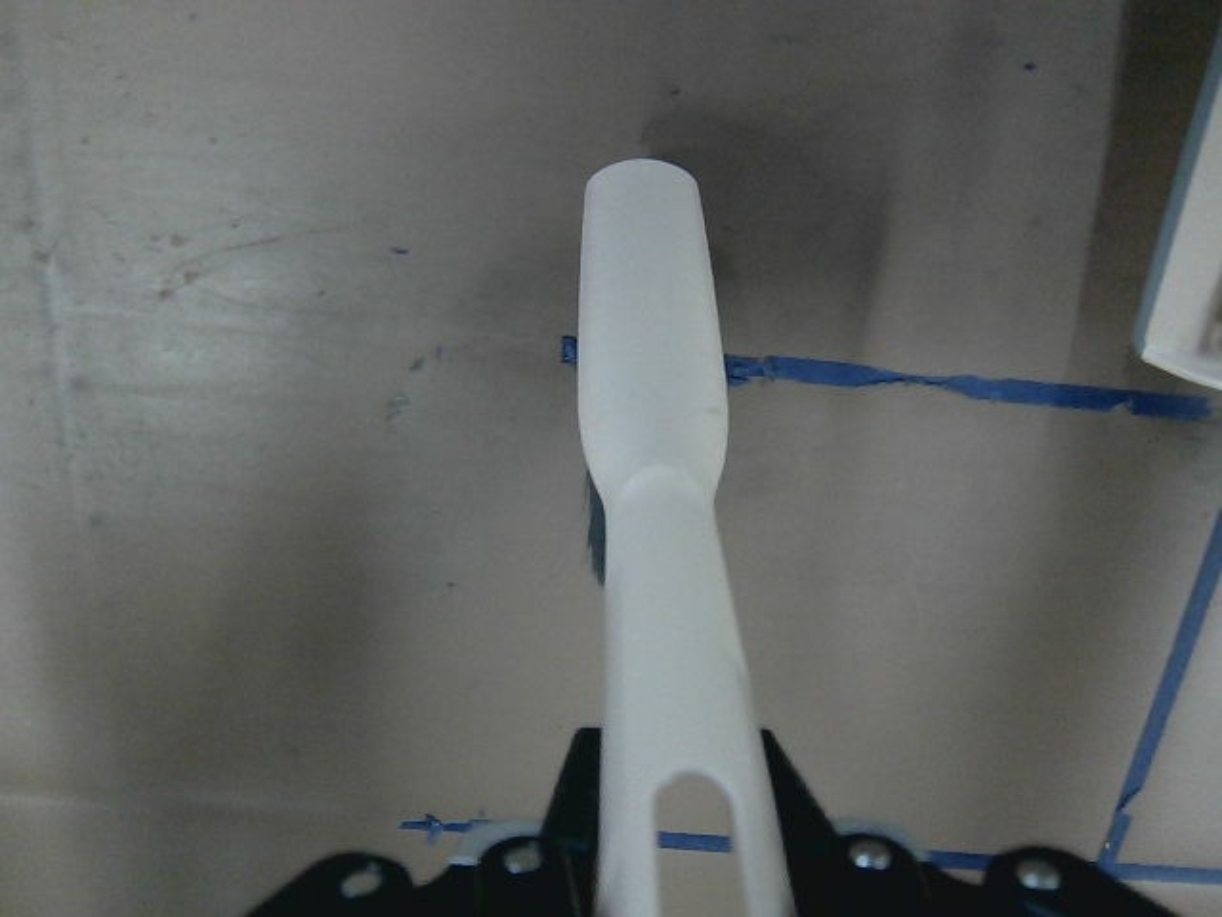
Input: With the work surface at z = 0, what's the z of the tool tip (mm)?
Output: 216 mm
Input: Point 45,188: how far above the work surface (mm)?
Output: 0 mm
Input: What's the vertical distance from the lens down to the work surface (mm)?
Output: 348 mm
